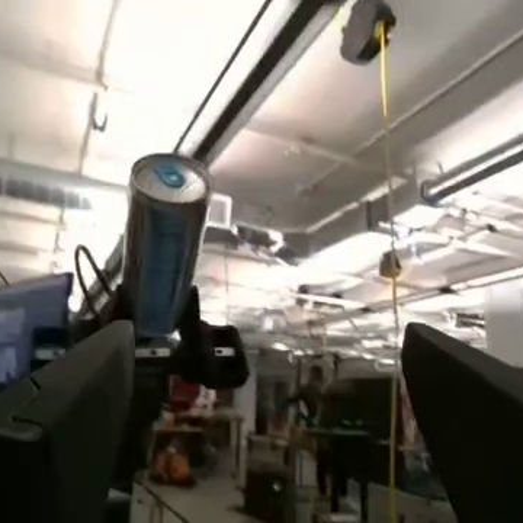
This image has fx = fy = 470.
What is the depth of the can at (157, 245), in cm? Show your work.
Physical size ≈ 5.2 cm
Opposite edges: (124, 242), (199, 250)
Apparent size = √((199 − 124)² + (250 − 242)²) = 75 px
Distance = focal length × physical size / apparent size = 470 × 5.2 / 75 = 32.6 cm
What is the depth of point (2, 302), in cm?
145.8
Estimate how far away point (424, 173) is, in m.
3.370
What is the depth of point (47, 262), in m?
4.666
